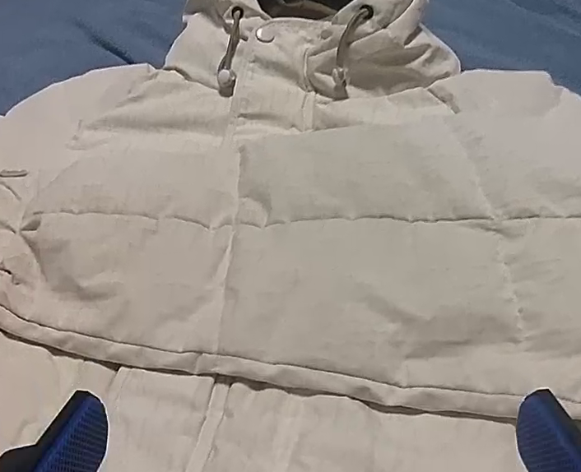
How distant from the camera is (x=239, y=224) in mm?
279

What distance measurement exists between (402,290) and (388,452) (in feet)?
0.256

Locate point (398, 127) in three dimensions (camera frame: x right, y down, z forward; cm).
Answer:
(6.9, -7.1, 31.9)

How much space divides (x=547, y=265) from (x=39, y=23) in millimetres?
766

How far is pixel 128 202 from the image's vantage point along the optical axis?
0.949 feet

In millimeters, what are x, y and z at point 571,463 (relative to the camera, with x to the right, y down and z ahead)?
(52, 42, 77)

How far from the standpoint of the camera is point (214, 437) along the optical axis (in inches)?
7.91

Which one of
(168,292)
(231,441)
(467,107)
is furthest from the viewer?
(467,107)

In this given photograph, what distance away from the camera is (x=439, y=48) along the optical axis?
39.6 centimetres

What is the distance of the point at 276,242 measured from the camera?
10.45 inches

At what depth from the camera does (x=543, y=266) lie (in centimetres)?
23.5

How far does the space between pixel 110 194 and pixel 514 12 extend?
53.0cm

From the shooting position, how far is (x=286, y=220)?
27.5 centimetres

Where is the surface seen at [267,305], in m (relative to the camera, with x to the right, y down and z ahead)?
(-0.011, 0.033, 0.240)

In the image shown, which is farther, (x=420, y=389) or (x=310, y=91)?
(x=310, y=91)

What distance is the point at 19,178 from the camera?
32.0 cm

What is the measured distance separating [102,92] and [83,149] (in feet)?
0.264

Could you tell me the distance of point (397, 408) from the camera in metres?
0.209

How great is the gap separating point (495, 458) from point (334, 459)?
6.8 cm

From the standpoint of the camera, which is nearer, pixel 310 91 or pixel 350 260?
pixel 350 260

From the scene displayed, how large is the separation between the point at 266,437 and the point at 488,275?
131 millimetres

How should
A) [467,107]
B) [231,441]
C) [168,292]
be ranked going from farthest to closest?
[467,107] → [168,292] → [231,441]
